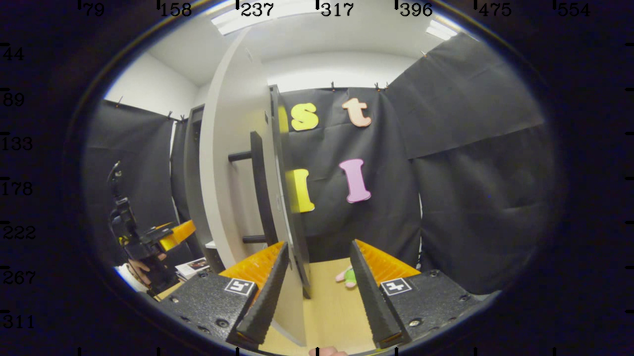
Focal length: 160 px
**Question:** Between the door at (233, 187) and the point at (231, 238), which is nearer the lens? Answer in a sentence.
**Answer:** In this photo, of the point at (231, 238) and the door at (233, 187), the one closer to the camera is the point at (231, 238).

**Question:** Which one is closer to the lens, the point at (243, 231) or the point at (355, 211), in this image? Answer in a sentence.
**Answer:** Checking the point at (243, 231) against the point at (355, 211), the one with less depth is the point at (243, 231).

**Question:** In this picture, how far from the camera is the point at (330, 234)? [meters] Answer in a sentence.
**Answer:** The camera sees the point at (330, 234) at a depth of 1.014 meters.

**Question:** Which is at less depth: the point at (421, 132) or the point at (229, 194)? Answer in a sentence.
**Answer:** Between the point at (421, 132) and the point at (229, 194), the lens is nearest to the point at (229, 194).

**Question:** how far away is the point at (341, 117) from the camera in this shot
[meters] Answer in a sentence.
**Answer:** The camera's distance to the point at (341, 117) comes out to 1.067 meters.

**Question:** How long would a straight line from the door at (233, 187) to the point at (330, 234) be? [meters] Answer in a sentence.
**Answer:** Measured in 3D, the distance from the door at (233, 187) to the point at (330, 234) is 0.967 meters.

